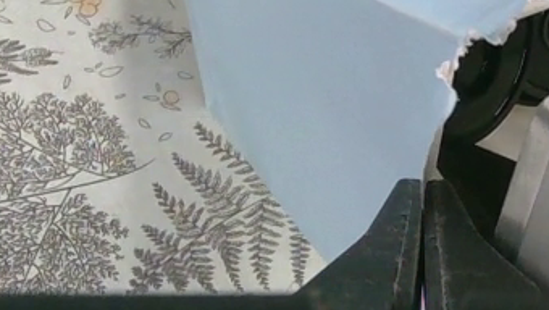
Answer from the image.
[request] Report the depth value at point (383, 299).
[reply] The z-distance from the camera to point (383, 299) is 8.2cm.
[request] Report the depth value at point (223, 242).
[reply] The z-distance from the camera to point (223, 242) is 37.0cm.
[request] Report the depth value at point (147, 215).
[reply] The z-distance from the camera to point (147, 215) is 36.7cm.
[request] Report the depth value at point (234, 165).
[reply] The z-distance from the camera to point (234, 165) is 38.2cm.
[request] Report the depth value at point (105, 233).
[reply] The z-distance from the camera to point (105, 233) is 36.2cm.
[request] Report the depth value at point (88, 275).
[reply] The z-distance from the camera to point (88, 275) is 35.5cm.
